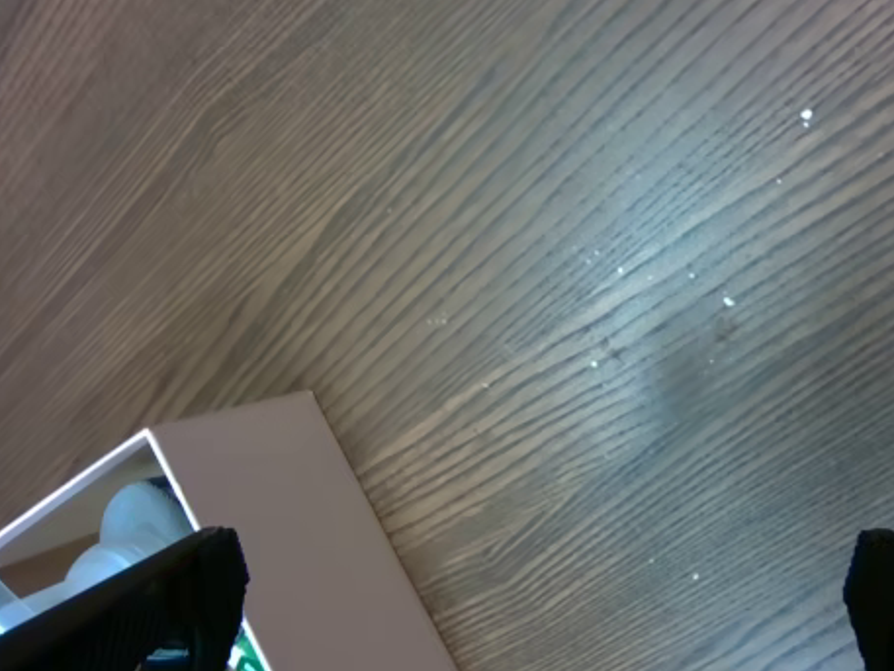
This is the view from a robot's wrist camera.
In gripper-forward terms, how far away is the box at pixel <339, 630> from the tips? around 5.2 inches
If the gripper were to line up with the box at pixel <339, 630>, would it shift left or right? left
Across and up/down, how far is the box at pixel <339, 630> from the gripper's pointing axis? left by 3.5 inches; down by 6.7 inches
